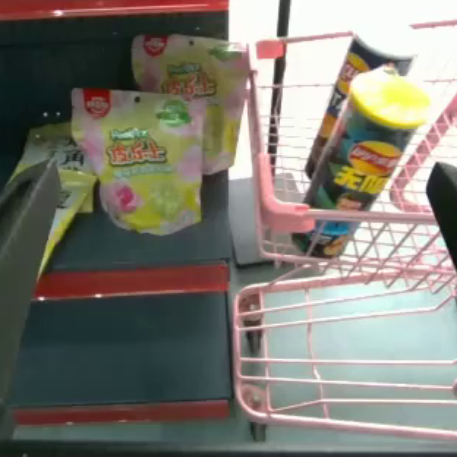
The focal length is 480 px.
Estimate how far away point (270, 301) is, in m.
1.17
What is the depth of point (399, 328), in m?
1.13
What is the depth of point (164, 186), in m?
0.64
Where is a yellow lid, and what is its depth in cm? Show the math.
Position in the image: (387, 98)
Endpoints: (357, 76), (422, 124)
Size in the image = √((422 − 357)² + (124 − 76)²) = 81 px
Physical size ≈ 6.9 cm
Depth = focal length × physical size / size in the image = 480 × 6.9 / 81 = 40.9 cm
